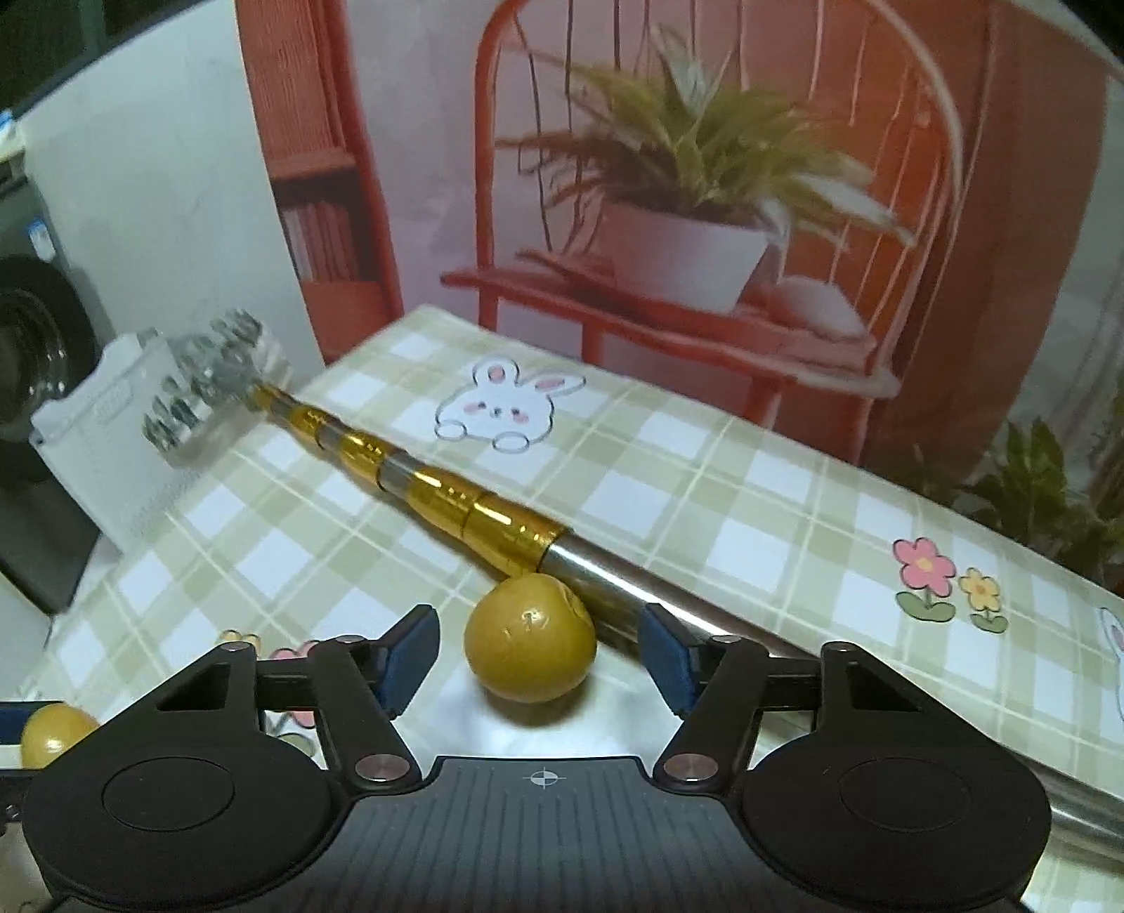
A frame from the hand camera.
For someone facing the lens head-on, which arm, right or left, would have to reach across their body to touch the green checked cloth seen at x=275, y=550?
left
The green checked cloth seen at x=275, y=550 lands on which side, right or left, if the image is flipped side-to-side?
right
